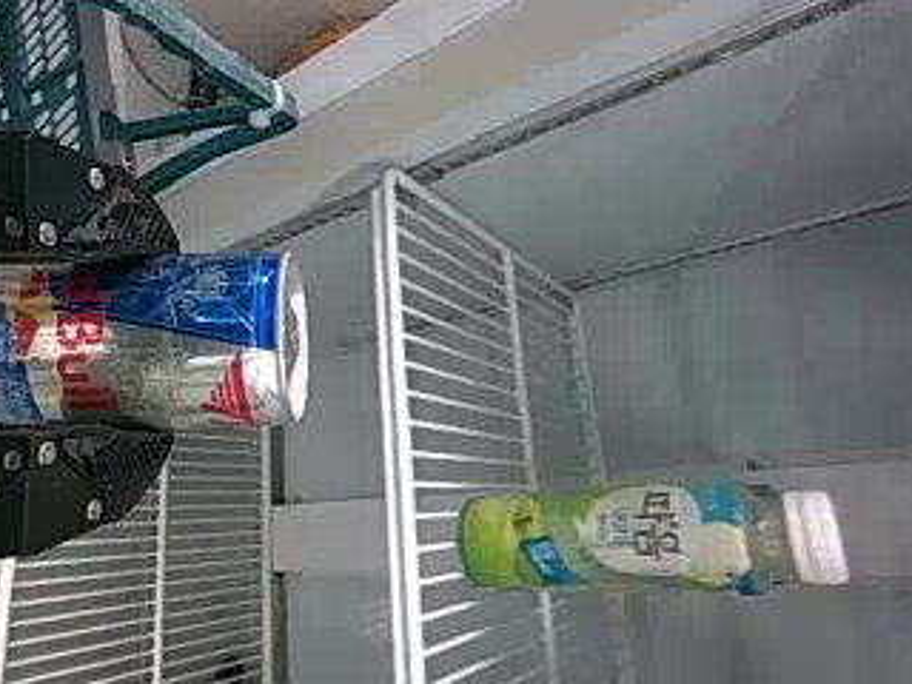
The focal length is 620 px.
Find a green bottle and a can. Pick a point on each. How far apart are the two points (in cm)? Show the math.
Green bottle: at (716, 534), depth ≈ 27.9 cm
Can: at (155, 340), depth ≈ 15.1 cm
Gap in the image plane ≈ 22.8 cm
Depth gap = 27.9 - 15.1 = 12.8 cm
Total distance = √(gap in the image plane² + depth gap²) = √(22.8² + 12.8²) = 26.1 cm
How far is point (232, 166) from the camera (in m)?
0.412
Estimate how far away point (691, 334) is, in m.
0.574
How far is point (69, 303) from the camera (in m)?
0.154
